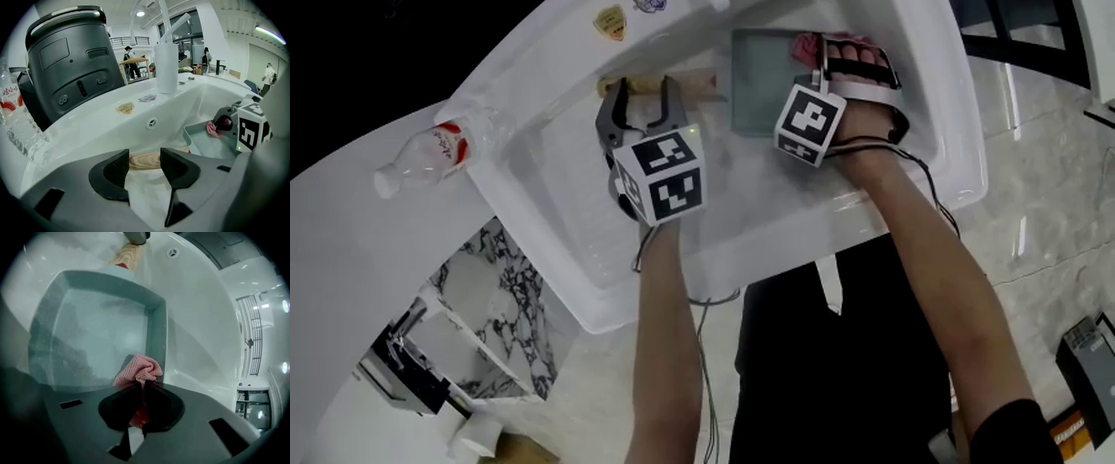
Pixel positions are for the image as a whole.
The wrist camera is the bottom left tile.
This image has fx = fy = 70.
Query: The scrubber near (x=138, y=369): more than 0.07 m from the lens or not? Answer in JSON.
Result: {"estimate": true}
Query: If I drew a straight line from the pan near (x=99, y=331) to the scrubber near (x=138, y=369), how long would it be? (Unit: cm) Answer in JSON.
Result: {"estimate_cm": 8.2}
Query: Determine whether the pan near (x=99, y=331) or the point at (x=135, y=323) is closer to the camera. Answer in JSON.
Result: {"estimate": "pan near (x=99, y=331)"}
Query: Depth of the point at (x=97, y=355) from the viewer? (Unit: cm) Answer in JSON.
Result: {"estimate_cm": 8.4}
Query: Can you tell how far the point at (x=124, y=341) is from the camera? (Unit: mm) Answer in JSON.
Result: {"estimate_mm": 104}
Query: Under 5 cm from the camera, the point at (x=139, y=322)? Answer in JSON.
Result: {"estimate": false}
